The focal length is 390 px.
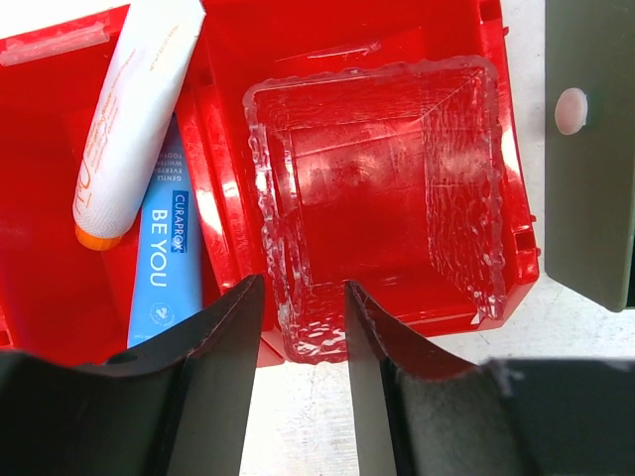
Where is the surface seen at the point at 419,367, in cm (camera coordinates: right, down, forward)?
(1.8, 2.2, 6.9)

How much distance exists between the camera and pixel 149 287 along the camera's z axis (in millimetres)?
203

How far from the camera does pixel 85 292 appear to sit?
22.6 cm

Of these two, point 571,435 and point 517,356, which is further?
point 517,356

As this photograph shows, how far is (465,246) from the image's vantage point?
0.18 metres

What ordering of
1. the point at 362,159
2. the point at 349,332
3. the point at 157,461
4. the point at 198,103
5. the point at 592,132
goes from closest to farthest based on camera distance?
the point at 157,461 → the point at 349,332 → the point at 198,103 → the point at 592,132 → the point at 362,159

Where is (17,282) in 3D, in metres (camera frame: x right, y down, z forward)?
(-0.142, 0.019, 0.184)

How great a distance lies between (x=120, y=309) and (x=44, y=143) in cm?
10.6

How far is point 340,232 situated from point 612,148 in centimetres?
13.4

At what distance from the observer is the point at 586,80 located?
17.6 cm

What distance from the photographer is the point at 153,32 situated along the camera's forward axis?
0.13m

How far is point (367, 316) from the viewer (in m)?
0.10

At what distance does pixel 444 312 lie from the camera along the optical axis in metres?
0.20

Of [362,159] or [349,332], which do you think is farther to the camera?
[362,159]

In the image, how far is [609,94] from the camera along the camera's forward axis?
0.532 feet

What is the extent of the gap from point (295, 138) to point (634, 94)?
0.15 m

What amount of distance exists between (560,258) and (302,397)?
175mm

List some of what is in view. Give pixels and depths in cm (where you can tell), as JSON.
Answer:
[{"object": "red bin", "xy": [223, 59], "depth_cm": 15.9}, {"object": "clear bumpy square insert", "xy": [387, 188]}, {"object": "light-blue toothbrush", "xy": [167, 248], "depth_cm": 20.0}, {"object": "toothpaste", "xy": [129, 119], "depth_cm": 14.9}]
